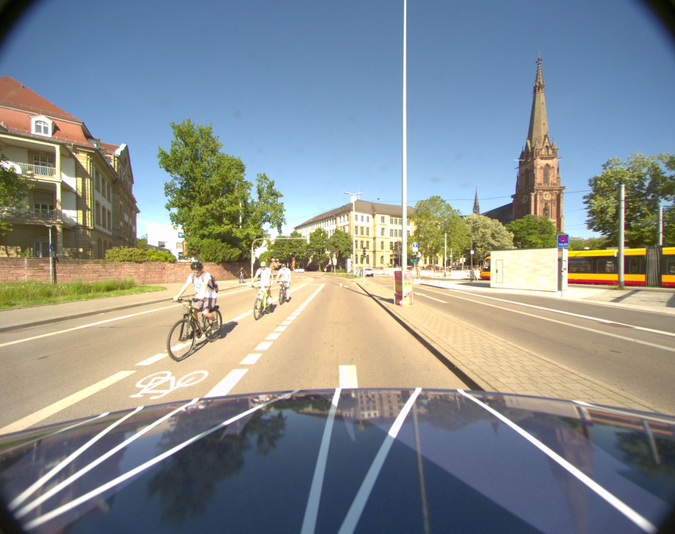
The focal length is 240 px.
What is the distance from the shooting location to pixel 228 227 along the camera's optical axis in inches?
1085

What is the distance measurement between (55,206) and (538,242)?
102214 mm

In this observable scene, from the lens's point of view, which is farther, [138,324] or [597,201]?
[597,201]

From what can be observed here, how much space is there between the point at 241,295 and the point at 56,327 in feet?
27.1

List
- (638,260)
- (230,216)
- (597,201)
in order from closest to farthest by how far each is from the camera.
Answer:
(638,260) < (230,216) < (597,201)

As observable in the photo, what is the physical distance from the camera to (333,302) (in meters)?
11.6

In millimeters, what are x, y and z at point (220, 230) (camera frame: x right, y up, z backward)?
(-14118, 4598, -28274)

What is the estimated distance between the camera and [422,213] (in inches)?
2492

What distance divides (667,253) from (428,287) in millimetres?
17925

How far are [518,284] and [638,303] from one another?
18.0 ft

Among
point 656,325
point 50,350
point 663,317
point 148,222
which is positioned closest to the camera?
point 50,350

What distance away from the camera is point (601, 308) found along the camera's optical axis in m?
9.78

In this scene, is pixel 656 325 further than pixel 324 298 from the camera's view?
No

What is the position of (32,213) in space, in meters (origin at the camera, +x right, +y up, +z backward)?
(-30.45, 5.61, -23.57)

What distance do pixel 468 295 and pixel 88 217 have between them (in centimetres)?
4008

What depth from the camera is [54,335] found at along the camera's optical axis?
6.64 meters

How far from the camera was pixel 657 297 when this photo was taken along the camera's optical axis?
12.9 metres

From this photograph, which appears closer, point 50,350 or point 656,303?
point 50,350

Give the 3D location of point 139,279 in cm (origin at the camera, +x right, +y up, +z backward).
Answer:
(-1834, -94, -2179)

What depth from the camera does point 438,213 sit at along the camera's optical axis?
65.8 m

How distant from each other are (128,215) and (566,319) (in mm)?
61706

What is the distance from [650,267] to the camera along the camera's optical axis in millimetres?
18894

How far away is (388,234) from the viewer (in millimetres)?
79174
